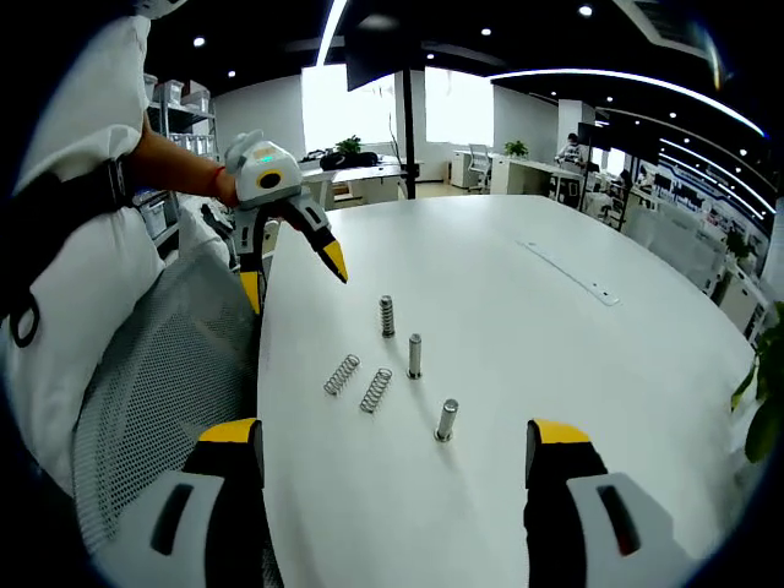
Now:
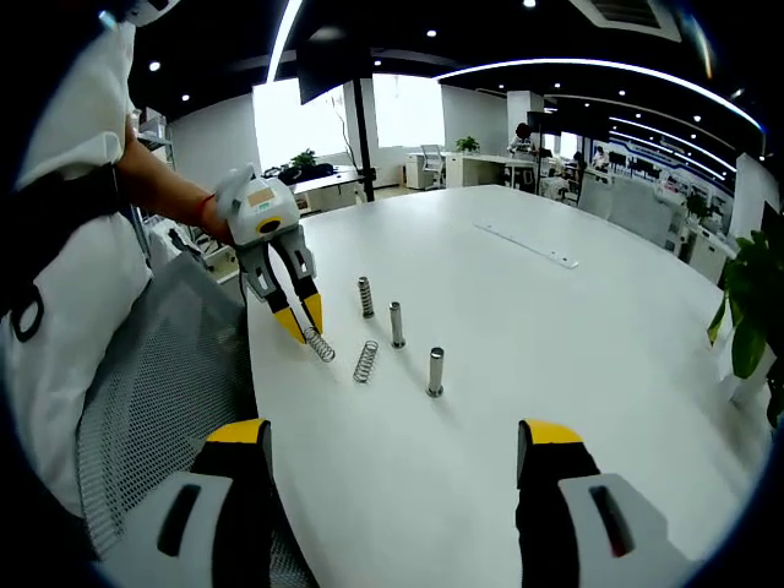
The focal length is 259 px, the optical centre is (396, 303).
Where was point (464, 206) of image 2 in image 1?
[506, 217]
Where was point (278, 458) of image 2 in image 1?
[271, 475]
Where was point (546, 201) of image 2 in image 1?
[590, 220]
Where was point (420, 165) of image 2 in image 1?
[466, 164]
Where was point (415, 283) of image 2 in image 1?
[444, 302]
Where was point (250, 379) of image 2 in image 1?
[257, 382]
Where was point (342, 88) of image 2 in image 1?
[393, 79]
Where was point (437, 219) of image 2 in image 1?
[477, 229]
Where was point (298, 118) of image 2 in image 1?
[346, 103]
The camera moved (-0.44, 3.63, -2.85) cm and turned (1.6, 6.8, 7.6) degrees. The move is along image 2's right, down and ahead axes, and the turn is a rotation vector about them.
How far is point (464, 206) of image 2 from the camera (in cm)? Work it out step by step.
Match in image 1: (506, 217)
Lens distortion: too large to triangulate
Depth by eye ≈ 81.3 cm
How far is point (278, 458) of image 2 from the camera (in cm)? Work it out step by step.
Match in image 1: (271, 475)
Lens distortion: too large to triangulate
Depth by eye ≈ 19.1 cm
